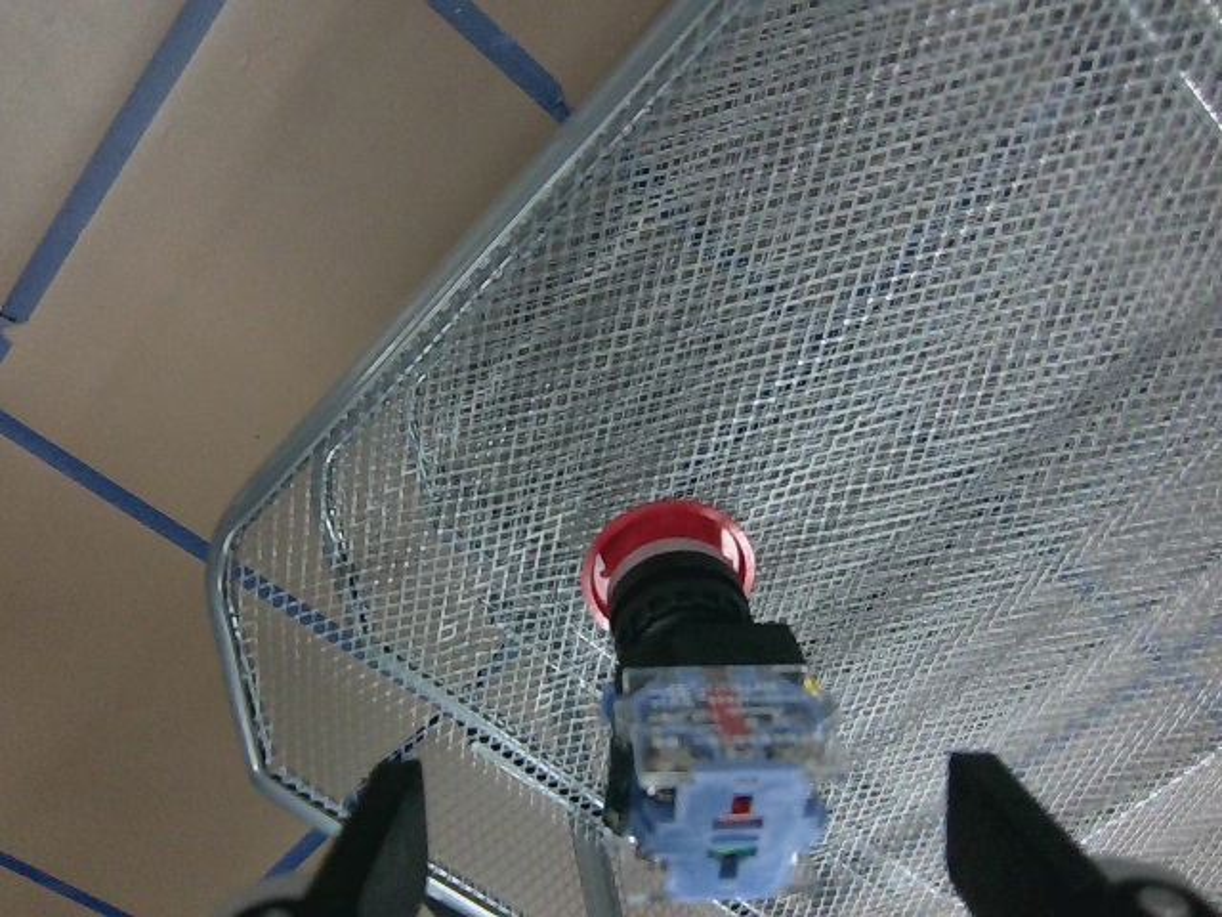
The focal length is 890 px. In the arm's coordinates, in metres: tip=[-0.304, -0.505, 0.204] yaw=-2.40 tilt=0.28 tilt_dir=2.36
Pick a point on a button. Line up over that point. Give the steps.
Button: pixel (703, 736)
Where the gripper would land: (680, 778)
Offset right in the image ≈ 0.005 m
Offset up in the image ≈ 0.009 m
Image right, in the arm's axes = (cos(yaw), sin(yaw)) = (cos(-2.40), sin(-2.40)) = (-0.737, -0.675)
Image up, in the arm's axes = (-sin(yaw), cos(yaw)) = (0.675, -0.737)
Move = offset right × image right + offset up × image up = 0.005 × (-0.737, -0.675) + 0.009 × (0.675, -0.737) = (0.002, -0.010) m
New position = tip + move = (-0.304, -0.505) + (0.002, -0.010) = (-0.302, -0.515) m
Length of the move = √(0.002² + (-0.010)²) = 0.010 m
Lined up before the move (within 0.02 m)? 0.010 < 0.02, so yes
